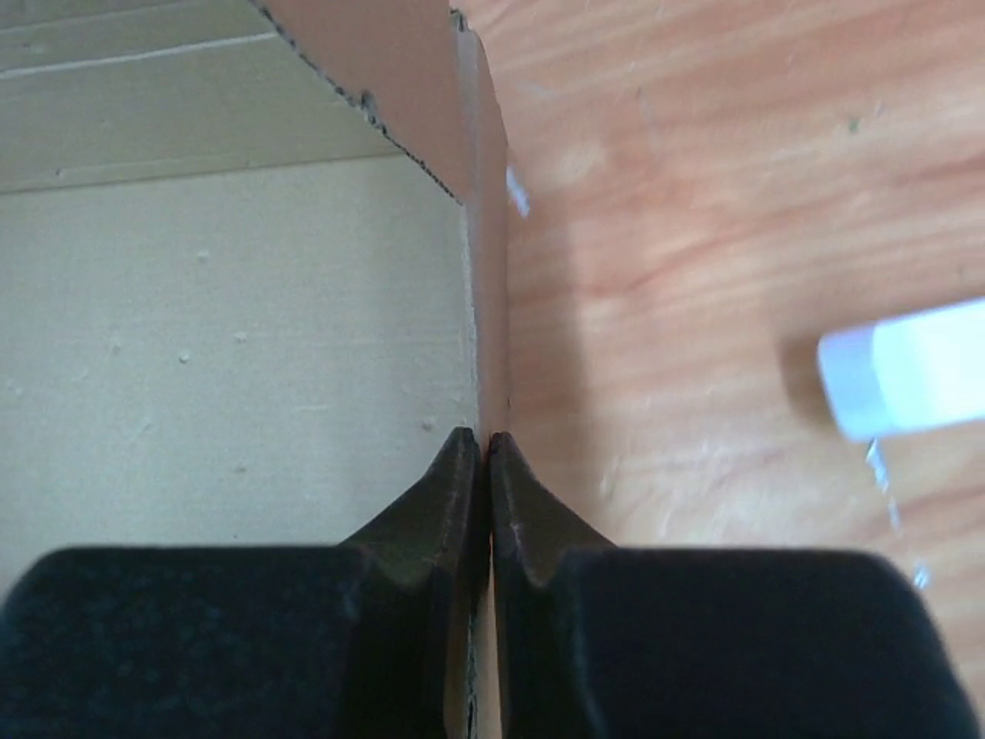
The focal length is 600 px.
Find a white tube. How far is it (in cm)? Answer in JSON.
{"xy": [908, 373], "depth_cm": 15.4}
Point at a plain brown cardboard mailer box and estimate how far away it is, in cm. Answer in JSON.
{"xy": [254, 196], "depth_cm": 21.2}
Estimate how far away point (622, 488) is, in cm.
18.6
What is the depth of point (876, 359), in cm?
15.6
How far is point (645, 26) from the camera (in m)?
0.201
